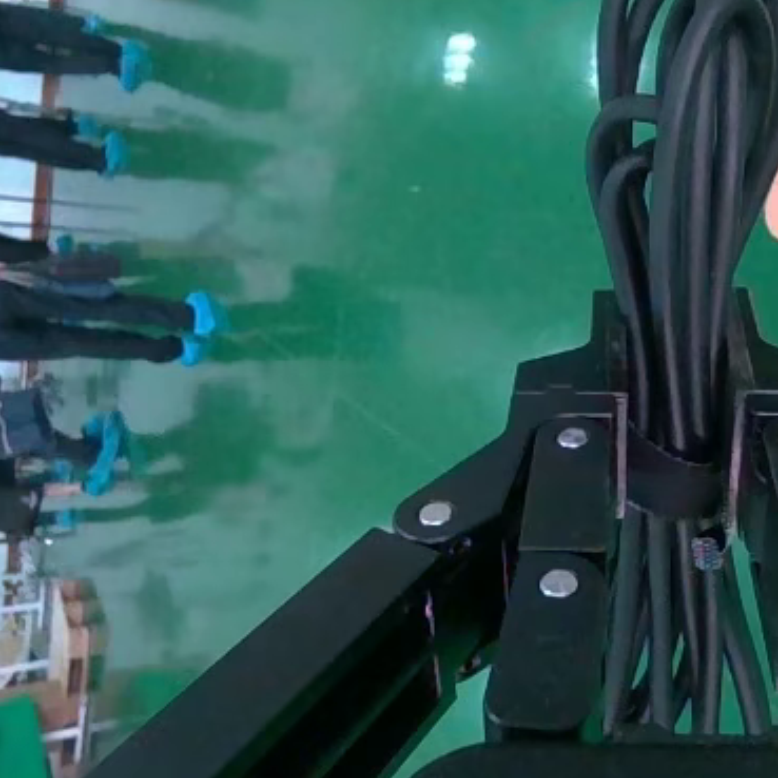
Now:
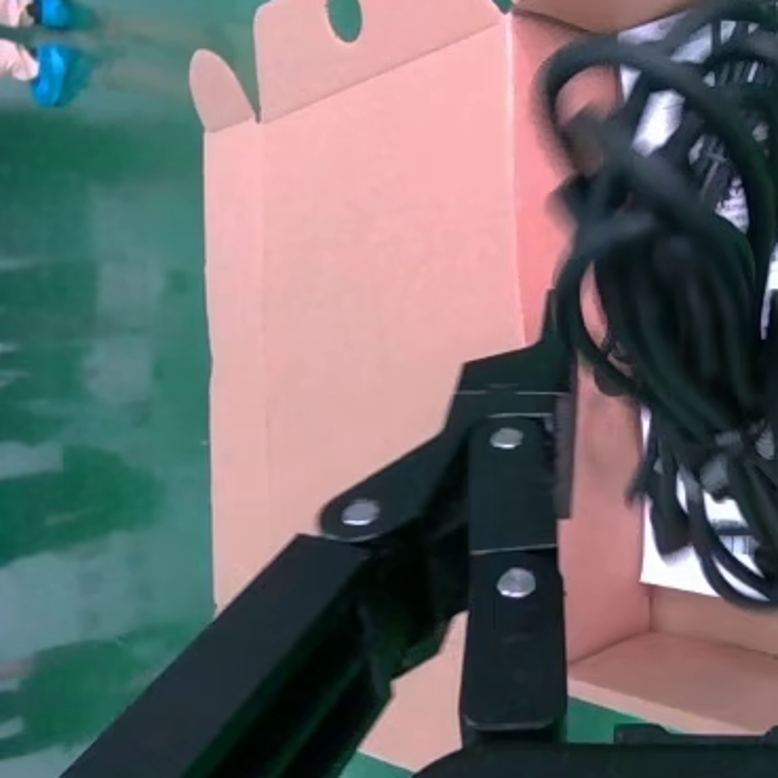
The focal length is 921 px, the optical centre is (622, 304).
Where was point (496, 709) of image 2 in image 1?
on the gripper
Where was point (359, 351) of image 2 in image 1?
out of view
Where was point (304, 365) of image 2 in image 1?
out of view
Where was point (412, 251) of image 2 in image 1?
out of view
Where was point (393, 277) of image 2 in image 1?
out of view
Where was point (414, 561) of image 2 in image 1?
on the gripper
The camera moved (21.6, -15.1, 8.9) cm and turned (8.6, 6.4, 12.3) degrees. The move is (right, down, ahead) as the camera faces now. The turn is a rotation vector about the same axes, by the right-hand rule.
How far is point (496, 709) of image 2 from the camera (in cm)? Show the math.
In image 1: it moves with the camera, so can't triangulate
Depth by eye: about 8.0 cm
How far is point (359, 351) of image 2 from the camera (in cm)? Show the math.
In image 1: out of view, so can't triangulate
Depth by eye: about 42.3 cm
